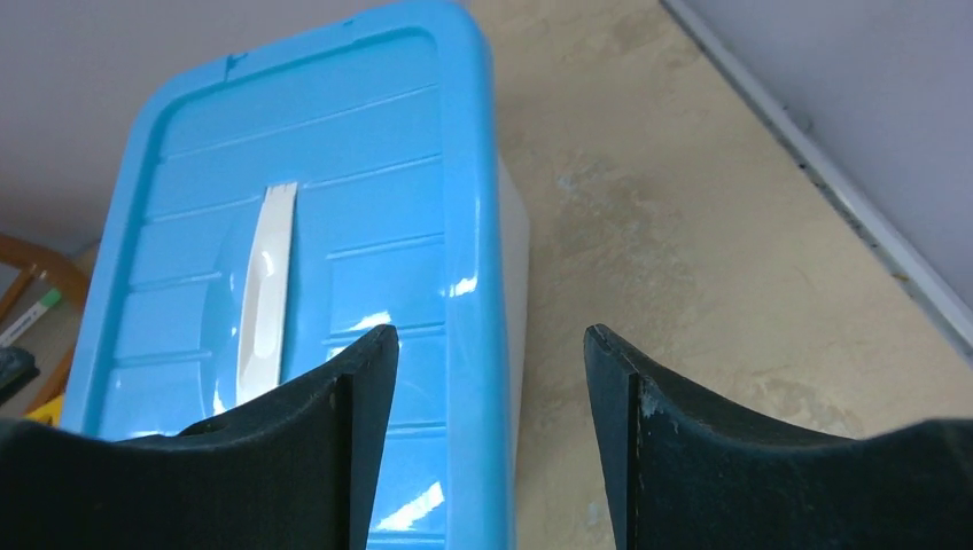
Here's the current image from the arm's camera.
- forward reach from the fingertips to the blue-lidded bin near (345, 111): 16.1cm
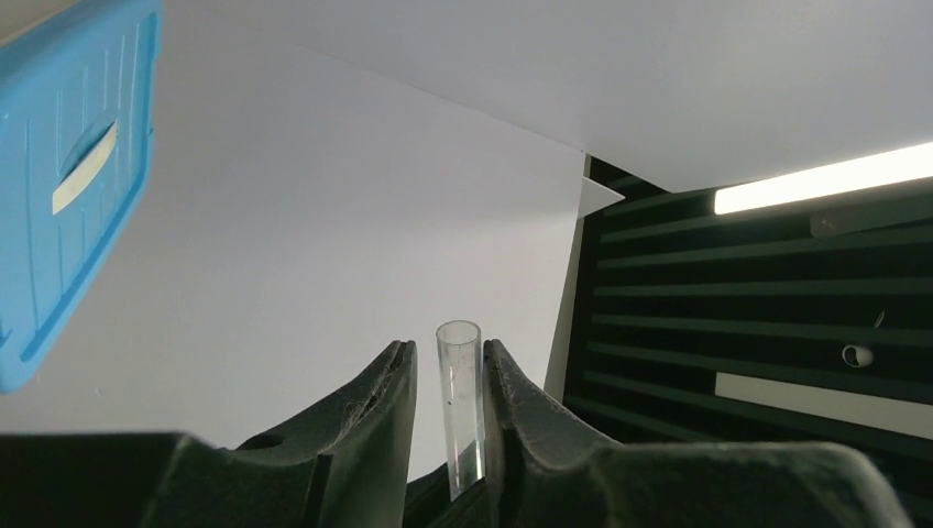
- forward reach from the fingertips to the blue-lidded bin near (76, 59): 21.5cm
